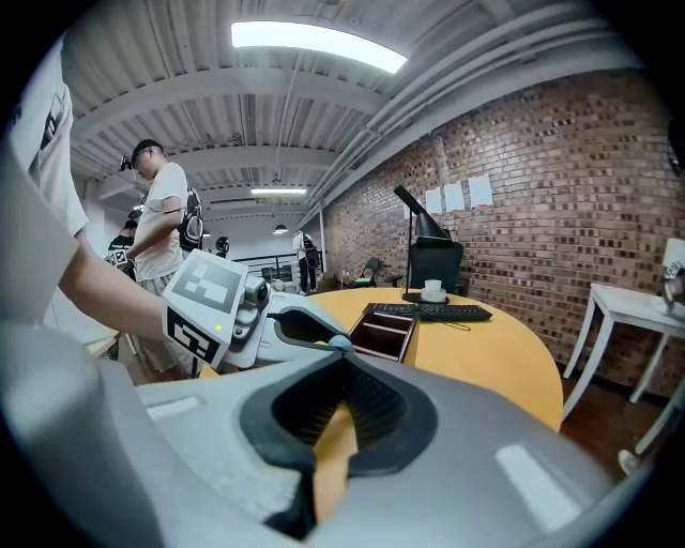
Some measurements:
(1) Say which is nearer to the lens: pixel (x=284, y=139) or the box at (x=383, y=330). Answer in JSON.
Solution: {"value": "box at (x=383, y=330)"}
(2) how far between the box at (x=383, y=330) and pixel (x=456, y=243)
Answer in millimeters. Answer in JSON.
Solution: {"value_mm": 1427}
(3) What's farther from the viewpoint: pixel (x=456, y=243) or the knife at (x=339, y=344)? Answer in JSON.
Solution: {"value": "pixel (x=456, y=243)"}
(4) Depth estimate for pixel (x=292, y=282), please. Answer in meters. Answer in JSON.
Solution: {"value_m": 4.308}
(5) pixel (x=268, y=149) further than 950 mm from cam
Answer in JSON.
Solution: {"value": true}
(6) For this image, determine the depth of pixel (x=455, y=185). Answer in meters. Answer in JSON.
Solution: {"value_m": 1.372}
